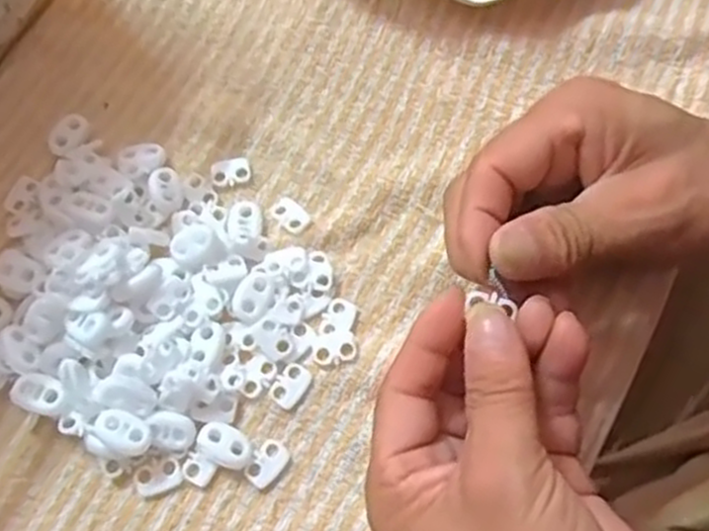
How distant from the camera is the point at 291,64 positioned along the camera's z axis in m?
0.366

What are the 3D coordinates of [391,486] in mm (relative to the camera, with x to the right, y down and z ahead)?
(12, 74, 256)

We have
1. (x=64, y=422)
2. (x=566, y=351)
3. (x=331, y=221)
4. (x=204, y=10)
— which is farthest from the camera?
(x=204, y=10)

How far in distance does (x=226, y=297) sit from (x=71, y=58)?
15.1 centimetres

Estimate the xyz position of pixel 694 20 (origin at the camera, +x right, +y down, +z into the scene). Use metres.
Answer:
(0.165, -0.119, 0.369)

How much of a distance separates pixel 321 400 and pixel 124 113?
168 mm

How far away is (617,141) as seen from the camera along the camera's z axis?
0.264 m

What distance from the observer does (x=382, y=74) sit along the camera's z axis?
366mm

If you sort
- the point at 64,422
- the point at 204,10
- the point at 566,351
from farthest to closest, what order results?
the point at 204,10
the point at 64,422
the point at 566,351

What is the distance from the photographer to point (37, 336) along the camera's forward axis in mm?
307

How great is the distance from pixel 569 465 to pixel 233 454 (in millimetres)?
126

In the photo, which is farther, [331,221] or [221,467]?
[331,221]

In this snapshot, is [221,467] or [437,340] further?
[221,467]

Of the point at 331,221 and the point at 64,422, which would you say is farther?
the point at 331,221

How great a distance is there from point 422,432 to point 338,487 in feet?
0.186

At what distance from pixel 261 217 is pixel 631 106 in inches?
6.23

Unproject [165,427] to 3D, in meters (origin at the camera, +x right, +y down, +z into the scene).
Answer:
(-0.076, 0.065, 0.300)

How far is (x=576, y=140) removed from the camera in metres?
0.268

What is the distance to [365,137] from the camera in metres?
0.353

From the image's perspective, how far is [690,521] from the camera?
339 mm

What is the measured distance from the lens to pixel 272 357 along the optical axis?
0.315 m

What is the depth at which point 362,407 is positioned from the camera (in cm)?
31.2

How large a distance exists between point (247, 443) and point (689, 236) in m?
0.182
